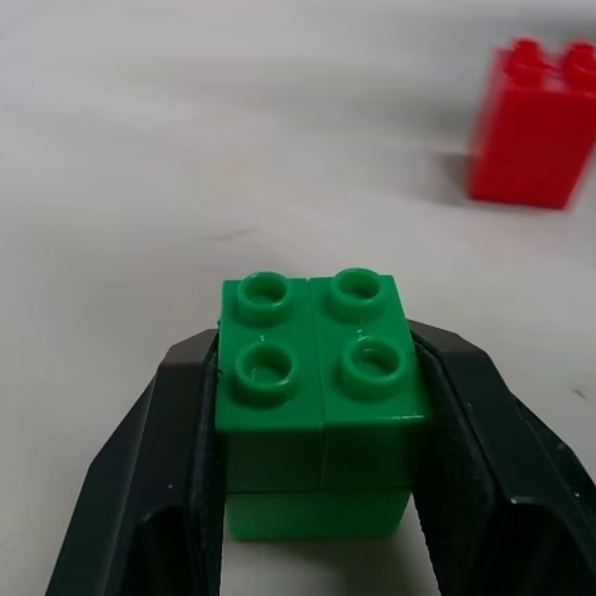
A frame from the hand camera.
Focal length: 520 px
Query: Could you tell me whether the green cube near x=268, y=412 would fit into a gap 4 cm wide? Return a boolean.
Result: True
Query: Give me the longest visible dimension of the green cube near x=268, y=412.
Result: ~3.6 cm
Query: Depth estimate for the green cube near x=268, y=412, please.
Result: ~7.3 cm
